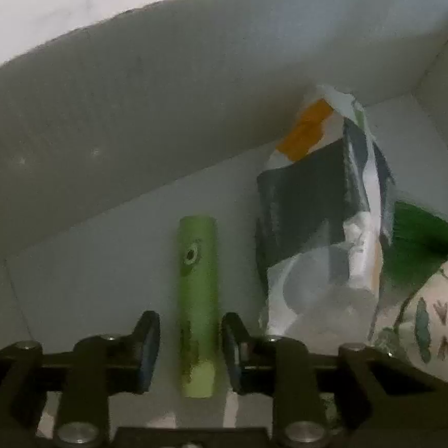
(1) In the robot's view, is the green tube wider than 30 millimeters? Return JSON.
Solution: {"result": false}
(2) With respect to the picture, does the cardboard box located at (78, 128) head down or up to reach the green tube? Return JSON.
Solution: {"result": "down"}
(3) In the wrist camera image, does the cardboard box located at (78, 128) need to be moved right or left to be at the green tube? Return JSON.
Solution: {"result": "right"}
